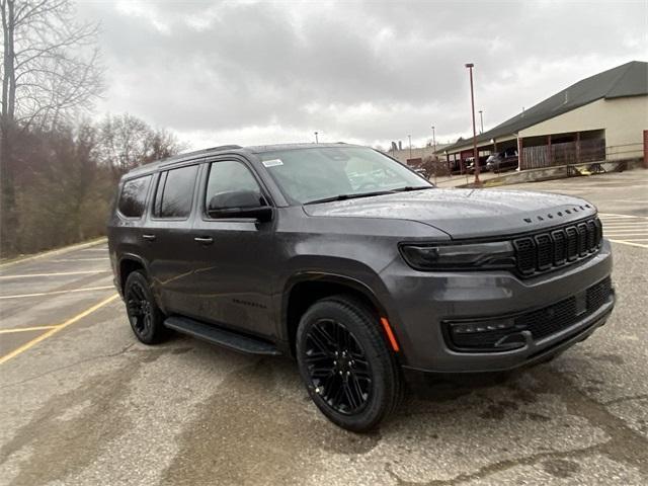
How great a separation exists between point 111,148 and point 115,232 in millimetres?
43172

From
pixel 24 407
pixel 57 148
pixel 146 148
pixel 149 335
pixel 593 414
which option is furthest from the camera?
pixel 146 148

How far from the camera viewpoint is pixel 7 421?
12.5 feet

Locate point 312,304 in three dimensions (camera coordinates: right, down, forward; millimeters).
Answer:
(-76, 400, 3309)

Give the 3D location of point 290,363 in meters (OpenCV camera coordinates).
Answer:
(-0.29, 1.05, 4.39)

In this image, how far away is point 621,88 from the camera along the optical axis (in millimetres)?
33250

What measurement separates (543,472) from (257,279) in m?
2.06

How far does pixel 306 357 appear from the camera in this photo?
3.28m

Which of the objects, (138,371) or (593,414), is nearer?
(593,414)

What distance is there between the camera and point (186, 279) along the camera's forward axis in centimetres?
438

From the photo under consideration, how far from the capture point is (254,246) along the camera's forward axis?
11.6 feet

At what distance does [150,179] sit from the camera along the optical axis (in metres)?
5.20

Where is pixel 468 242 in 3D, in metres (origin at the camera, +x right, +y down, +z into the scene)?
(0.73, 0.00, 2.56)

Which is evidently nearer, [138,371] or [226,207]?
[226,207]

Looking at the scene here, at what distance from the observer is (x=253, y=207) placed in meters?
3.36

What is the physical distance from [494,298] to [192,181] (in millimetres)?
2872

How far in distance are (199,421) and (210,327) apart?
963mm

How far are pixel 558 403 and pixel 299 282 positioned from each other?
5.97 ft

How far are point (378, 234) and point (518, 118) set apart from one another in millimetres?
49598

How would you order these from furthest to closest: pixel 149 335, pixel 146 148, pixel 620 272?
pixel 146 148, pixel 620 272, pixel 149 335

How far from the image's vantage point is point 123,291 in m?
5.80

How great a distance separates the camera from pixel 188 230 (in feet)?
13.9

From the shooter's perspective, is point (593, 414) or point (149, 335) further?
point (149, 335)
